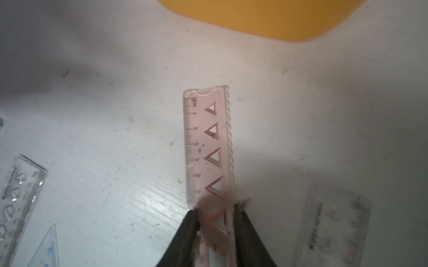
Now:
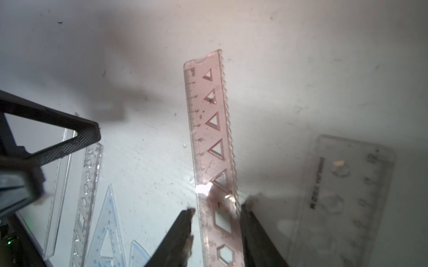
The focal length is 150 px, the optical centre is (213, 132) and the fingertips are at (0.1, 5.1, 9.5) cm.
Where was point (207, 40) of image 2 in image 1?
[218, 73]
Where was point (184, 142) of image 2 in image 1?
[179, 177]
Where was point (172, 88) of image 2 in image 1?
[169, 113]
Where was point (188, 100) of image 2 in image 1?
[186, 131]
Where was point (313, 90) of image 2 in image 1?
[314, 142]
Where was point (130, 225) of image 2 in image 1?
out of view
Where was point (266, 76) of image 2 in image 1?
[273, 122]
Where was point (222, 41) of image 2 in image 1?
[233, 79]
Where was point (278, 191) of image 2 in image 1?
[281, 234]
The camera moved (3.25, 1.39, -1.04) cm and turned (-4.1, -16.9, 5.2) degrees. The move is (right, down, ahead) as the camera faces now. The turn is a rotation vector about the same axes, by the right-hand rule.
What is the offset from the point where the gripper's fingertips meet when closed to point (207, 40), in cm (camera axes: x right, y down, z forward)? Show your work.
Same point in image 1: (218, 73)
Lens distortion: small
Without the rotation = (218, 73) rotated by (4.1, 16.9, -5.2) degrees = (258, 54)
Disparity in x = 258 - 207 = 51 px
Pixels from centre = 258 - 213 = 45 px
Depth = (focal length * move right - pixels from centre * move ahead) / disparity = (150 * 3.25 - 45 * (-1.04)) / 51 = (487.5 - (-46.8)) / 51 = 534.3 / 51 = 10.5 cm
Right of the camera ≈ -0.4 cm
Down from the camera ≈ -6.0 cm
Offset = (right, down, depth) - fingertips = (-0.4, -6.0, 10.5) - (0.1, 5.1, 9.5) = (-0.5, -11.1, 1.0) cm
Between the fingers? no
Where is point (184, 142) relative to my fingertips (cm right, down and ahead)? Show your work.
Same point in image 1: (179, 177)
Lens distortion: small
Without the rotation = (179, 177) rotated by (4.1, 16.9, -5.2) degrees = (228, 166)
Disparity in x = 228 - 184 = 44 px
Pixels from centre = 228 - 213 = 15 px
Depth = (focal length * move right - pixels from centre * move ahead) / disparity = (150 * 3.25 - 15 * (-1.04)) / 44 = (487.5 - (-15.6)) / 44 = 503.1 / 44 = 11.4 cm
Right of the camera = (x - centre x) * depth / focal length = (184 - 213) * 11.4 / 150 = -2.2 cm
Down from the camera = (y - centre y) * depth / focal length = (142 - 132) * 11.4 / 150 = 0.8 cm
Offset = (right, down, depth) - fingertips = (-2.2, 0.8, 11.4) - (0.1, 5.1, 9.5) = (-2.3, -4.3, 1.9) cm
Between the fingers? no
